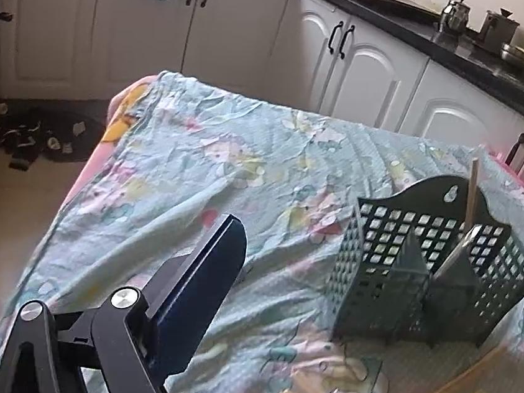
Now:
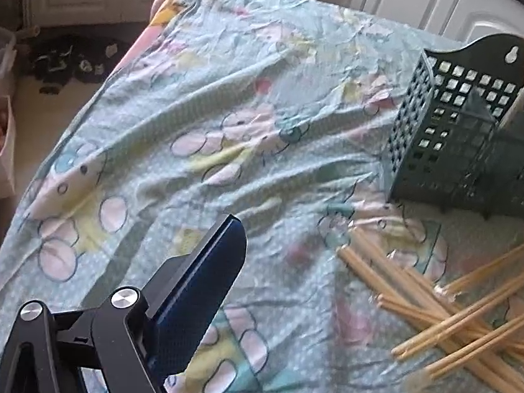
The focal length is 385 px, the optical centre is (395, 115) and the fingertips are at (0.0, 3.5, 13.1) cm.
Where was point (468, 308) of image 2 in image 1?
out of view
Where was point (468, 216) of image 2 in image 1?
[412, 348]
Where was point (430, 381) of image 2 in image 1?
out of view
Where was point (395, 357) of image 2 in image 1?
out of view
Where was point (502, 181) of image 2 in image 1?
[445, 315]
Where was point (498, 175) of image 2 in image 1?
[439, 312]
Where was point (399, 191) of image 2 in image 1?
[342, 328]
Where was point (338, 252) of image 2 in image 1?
out of view
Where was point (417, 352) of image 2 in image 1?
out of view
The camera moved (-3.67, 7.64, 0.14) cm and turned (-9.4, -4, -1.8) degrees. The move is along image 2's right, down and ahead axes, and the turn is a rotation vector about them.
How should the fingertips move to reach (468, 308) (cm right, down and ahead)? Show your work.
Match in image 1: out of view, so can't triangulate
Depth by eye ~ 25.5 cm
Right of the camera ~ 5.4 cm
Down from the camera ~ 14.2 cm
From the fingertips = (right, down, depth) - fingertips = (5.4, 14.2, 25.5) - (0.0, 3.5, 13.1) = (5.4, 10.7, 12.4) cm
Would closing now pinch that exact spot? no
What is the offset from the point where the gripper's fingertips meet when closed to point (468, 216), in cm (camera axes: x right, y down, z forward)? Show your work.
Match in image 1: (412, 348)
Lens distortion: too large to triangulate
Depth by eye ~ 36.5 cm
Right of the camera ~ 7.2 cm
Down from the camera ~ 9.9 cm
From the fingertips = (right, down, depth) - fingertips = (7.2, 9.9, 36.5) - (0.0, 3.5, 13.1) = (7.2, 6.4, 23.4) cm
Would closing now pinch that exact spot? no
